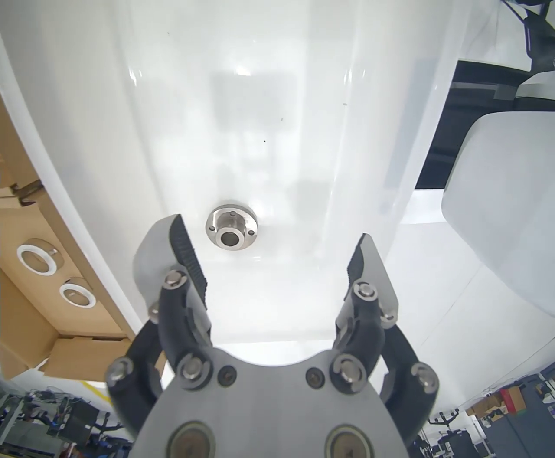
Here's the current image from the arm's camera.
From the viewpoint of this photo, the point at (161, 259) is 10cm away.
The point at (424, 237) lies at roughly 105cm from the camera.
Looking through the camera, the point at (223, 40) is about 14cm away.
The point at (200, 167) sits 19cm from the camera.
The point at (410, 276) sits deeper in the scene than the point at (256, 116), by 105cm.
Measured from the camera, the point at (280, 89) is 16cm away.
